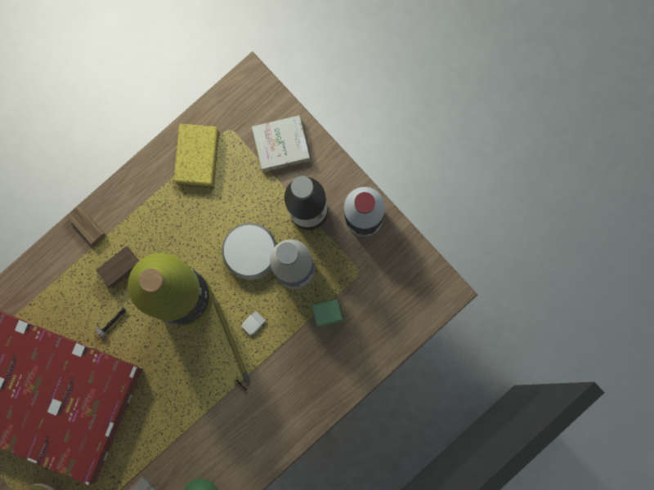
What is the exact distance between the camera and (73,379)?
184.2cm

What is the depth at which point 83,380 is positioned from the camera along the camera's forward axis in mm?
1841

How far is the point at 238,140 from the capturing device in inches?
76.15

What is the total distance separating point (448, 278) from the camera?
190.2 cm

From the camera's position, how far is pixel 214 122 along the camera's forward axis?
194.0 centimetres

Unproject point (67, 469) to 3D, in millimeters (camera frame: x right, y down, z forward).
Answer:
(-384, 333, 1826)

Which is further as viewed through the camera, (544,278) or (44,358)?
(544,278)

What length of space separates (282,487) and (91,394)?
780 millimetres

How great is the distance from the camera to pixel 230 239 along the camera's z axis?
1880 millimetres

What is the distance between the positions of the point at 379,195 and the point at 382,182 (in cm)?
78.5

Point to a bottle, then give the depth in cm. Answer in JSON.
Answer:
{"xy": [306, 202], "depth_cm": 173.4}

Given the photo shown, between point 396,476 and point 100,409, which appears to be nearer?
point 100,409

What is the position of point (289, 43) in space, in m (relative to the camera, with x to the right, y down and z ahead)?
(-0.079, -0.429, 2.631)

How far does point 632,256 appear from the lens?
2.560 m

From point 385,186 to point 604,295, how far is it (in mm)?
506

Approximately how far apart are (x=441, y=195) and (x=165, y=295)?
3.503 ft

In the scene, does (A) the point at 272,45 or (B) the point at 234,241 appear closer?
(B) the point at 234,241

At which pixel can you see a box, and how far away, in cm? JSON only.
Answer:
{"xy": [280, 144], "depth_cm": 190.5}

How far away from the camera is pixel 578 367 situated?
253.6cm
